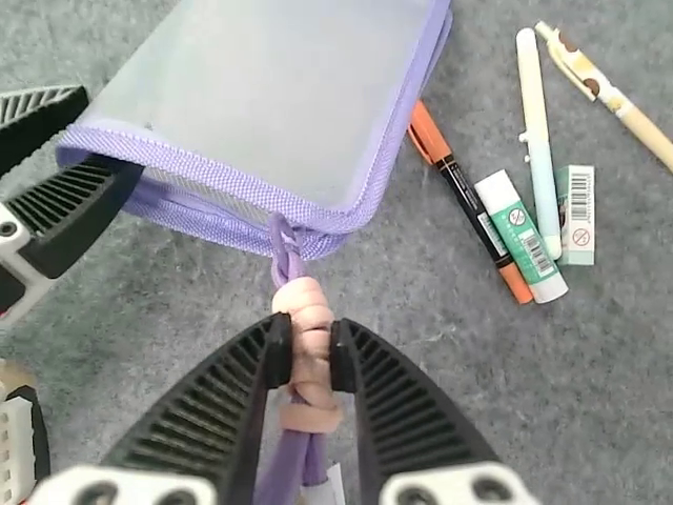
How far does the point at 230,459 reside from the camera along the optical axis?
81 mm

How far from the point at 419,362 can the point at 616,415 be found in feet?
0.41

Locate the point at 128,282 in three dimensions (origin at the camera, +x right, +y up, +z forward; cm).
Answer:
(-13.2, -1.8, 28.7)

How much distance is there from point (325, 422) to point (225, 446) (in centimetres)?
4.2

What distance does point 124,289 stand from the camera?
28.6 centimetres

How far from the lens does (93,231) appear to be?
175mm

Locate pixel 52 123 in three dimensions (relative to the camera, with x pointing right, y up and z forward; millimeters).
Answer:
(-119, 52, 191)

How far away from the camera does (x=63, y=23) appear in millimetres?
299

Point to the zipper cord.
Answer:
(283, 247)

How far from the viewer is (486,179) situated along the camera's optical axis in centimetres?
28.6

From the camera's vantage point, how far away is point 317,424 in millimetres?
121

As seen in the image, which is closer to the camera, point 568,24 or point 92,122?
point 92,122

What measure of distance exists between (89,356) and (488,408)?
240 mm

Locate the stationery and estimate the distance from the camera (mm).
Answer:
[522,237], 278 mm

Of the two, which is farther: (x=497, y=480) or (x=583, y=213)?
(x=583, y=213)

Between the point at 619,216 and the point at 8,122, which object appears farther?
the point at 619,216

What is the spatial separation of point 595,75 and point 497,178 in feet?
0.32

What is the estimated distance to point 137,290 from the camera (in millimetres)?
286

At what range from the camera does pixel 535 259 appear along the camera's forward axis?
0.909 ft
